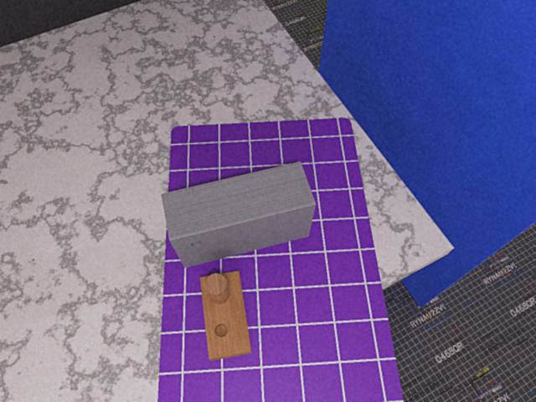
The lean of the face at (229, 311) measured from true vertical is 90°.
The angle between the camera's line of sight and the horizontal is 63°.
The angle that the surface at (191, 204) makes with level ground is 0°.
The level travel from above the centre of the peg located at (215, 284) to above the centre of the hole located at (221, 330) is 5 cm.
